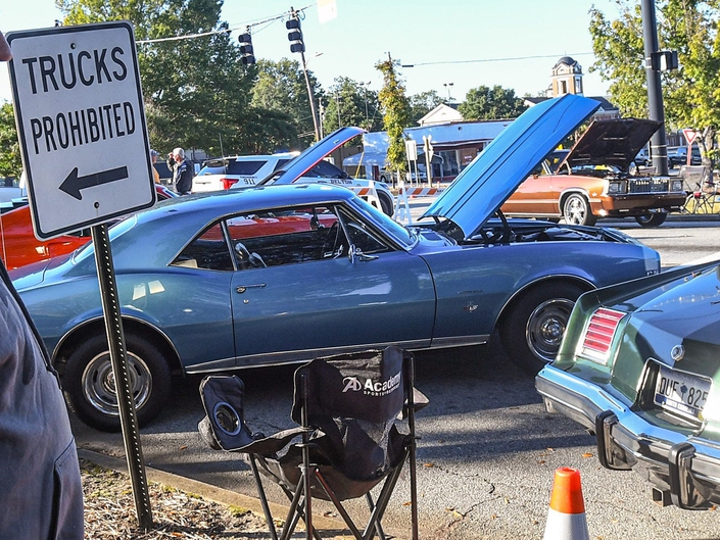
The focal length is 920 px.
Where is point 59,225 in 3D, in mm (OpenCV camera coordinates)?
(-1171, -175, 3686)

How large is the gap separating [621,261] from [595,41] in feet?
70.0

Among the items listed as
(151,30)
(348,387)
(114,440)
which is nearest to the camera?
(348,387)

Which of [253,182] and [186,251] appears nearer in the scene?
[186,251]

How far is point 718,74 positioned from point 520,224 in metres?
20.6

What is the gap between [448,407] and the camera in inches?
250

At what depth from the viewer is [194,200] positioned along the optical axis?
22.1 feet

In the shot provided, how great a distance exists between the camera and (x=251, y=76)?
217 ft

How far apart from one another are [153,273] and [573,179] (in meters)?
13.0

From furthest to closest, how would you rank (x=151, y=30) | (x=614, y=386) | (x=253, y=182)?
(x=151, y=30) → (x=253, y=182) → (x=614, y=386)

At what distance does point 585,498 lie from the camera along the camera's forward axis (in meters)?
4.58

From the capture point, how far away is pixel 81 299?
612cm

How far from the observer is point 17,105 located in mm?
3620

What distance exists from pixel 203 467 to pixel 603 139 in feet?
43.1

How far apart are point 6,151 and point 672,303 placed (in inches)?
2052

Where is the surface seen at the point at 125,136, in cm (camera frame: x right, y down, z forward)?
(-97, -55, 391)

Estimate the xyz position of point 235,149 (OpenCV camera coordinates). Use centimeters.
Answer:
(-884, -858, 6668)

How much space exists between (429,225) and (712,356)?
182 inches

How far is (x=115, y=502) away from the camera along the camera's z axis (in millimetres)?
4542

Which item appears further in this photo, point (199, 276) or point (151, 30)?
point (151, 30)

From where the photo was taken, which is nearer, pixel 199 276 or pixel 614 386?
pixel 614 386

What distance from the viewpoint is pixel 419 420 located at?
6156 millimetres

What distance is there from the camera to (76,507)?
164 cm
